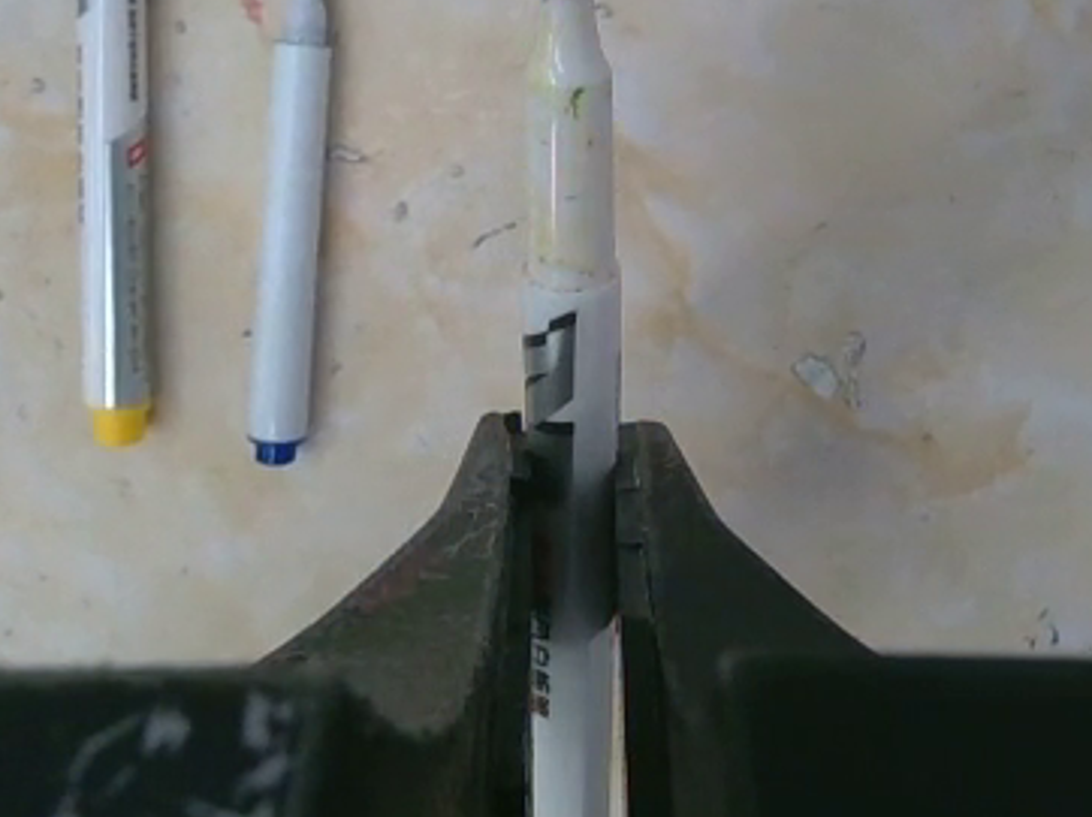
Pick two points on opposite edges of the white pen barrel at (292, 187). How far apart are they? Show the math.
Actual size ≈ 6.6 cm
Edge pixels: (277, 445), (301, 45)
Apparent size = sqrt((301 - 277)^2 + (445 - 45)^2) = 401 px
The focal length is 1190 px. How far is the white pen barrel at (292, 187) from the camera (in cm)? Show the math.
Depth = focal length * actual size / apparent size = 1190 * 6.6 / 401 = 19.6 cm
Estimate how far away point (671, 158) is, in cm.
18.9
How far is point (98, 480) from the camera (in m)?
0.216
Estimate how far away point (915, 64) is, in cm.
18.1
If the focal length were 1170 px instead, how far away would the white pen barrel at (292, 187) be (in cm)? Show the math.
Depth = focal length * actual size / apparent size = 1170 * 6.6 / 401 = 19.3 cm
